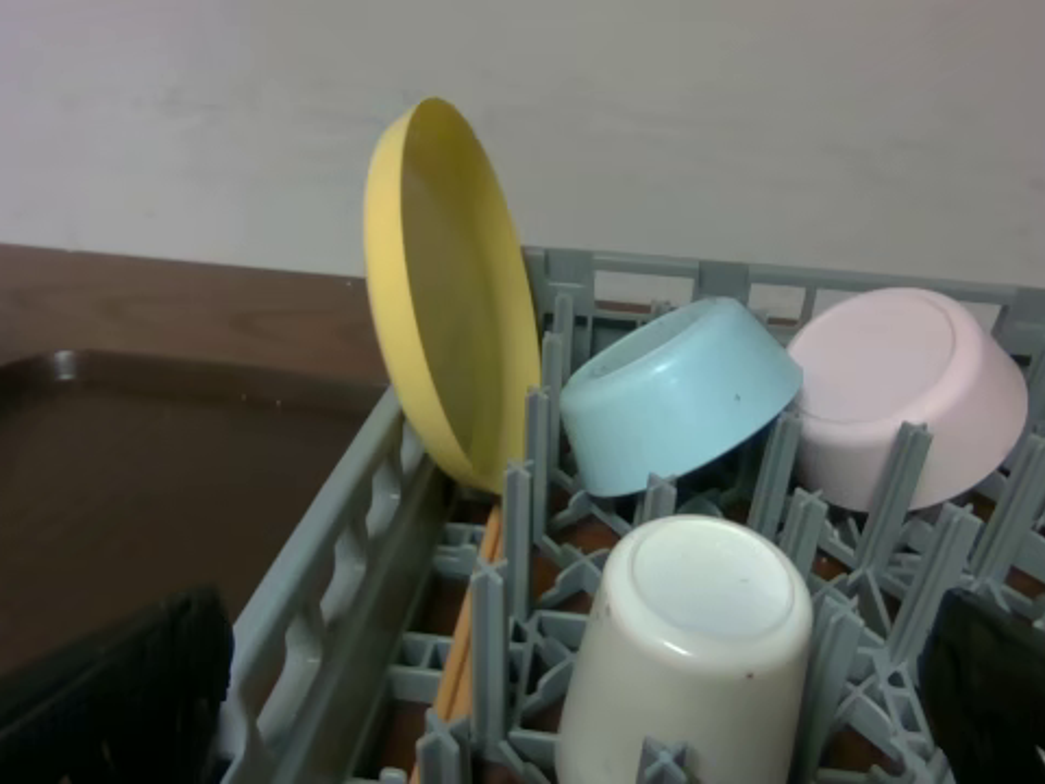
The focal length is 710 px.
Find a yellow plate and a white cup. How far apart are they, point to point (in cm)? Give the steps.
Yellow plate: pixel (443, 260), depth ≈ 34.6 cm
White cup: pixel (695, 641), depth ≈ 17.4 cm
Difference in the image plane ≈ 15.6 cm
Depth difference = 34.6 − 17.4 = 17.2 cm
Distance = √(difference in the image plane² + depth difference²) = √(15.6² + 17.2²) = 23.2 cm
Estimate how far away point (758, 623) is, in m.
0.179
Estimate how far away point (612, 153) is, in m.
0.561
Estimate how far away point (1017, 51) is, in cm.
48.9
